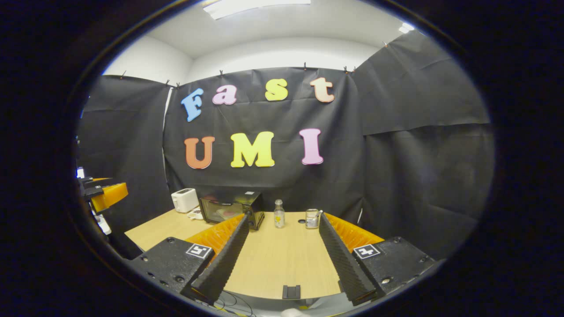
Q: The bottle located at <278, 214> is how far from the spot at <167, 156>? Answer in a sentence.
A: The estimated distance from the bottle located at <278, 214> to the spot at <167, 156> is 114.5 centimetres.
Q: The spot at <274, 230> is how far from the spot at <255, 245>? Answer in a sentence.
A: The estimated distance from the spot at <274, 230> to the spot at <255, 245> is 16.8 centimetres.
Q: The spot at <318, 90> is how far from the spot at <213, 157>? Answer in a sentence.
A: The estimated distance from the spot at <318, 90> to the spot at <213, 157> is 109.0 centimetres.
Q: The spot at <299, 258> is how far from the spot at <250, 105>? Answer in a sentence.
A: The estimated distance from the spot at <299, 258> to the spot at <250, 105> is 122.1 centimetres.
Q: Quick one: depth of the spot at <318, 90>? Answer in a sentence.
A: The estimated depth of the spot at <318, 90> from the camera is 105.7 centimetres.
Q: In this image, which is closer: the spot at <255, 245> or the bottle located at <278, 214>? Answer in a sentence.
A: Looking at the spot at <255, 245> and the bottle located at <278, 214>, the camera sits closer to the spot at <255, 245>.
